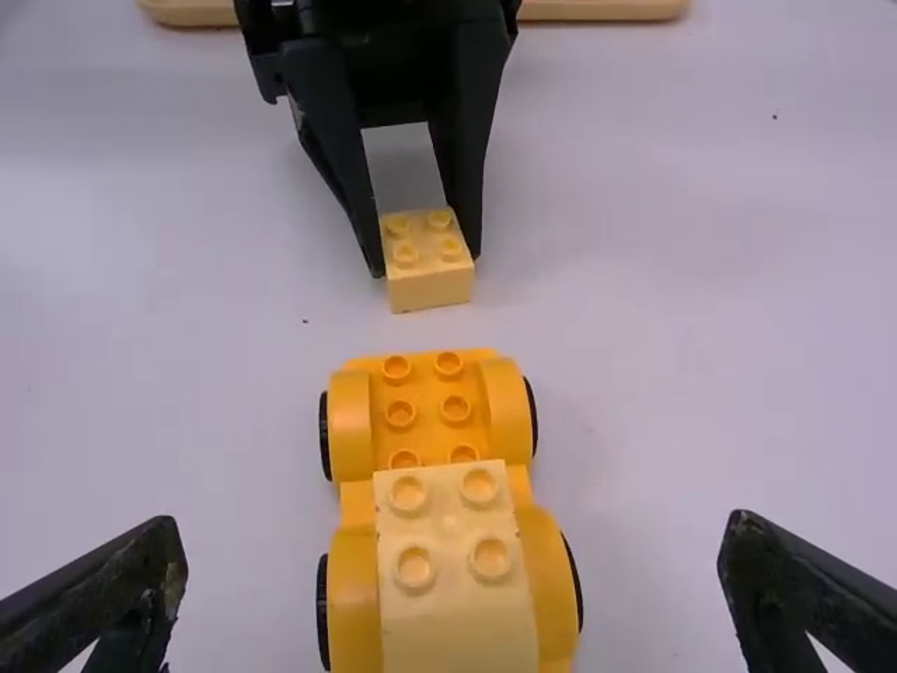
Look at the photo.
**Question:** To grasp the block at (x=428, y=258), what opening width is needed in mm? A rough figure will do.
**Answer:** 31mm

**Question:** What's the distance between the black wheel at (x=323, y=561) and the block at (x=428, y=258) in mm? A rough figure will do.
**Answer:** 111mm

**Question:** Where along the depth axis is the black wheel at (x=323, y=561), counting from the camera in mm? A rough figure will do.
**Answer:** 131mm

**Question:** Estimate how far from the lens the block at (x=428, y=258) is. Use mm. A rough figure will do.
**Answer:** 200mm

